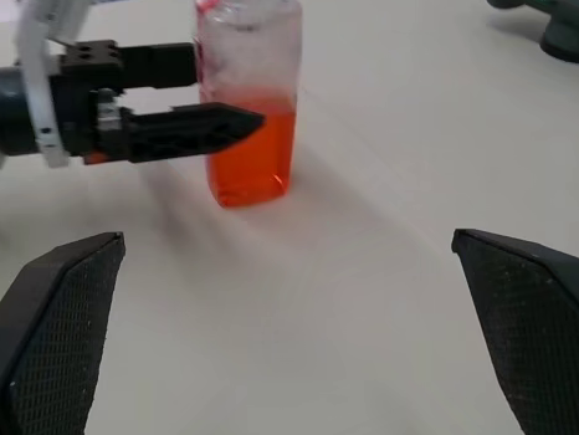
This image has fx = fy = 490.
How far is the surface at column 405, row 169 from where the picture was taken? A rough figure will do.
approximately 38 centimeters
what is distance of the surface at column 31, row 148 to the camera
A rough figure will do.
approximately 26 centimeters
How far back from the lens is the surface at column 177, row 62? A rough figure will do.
approximately 30 centimeters
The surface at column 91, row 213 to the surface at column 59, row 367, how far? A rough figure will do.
approximately 27 centimeters
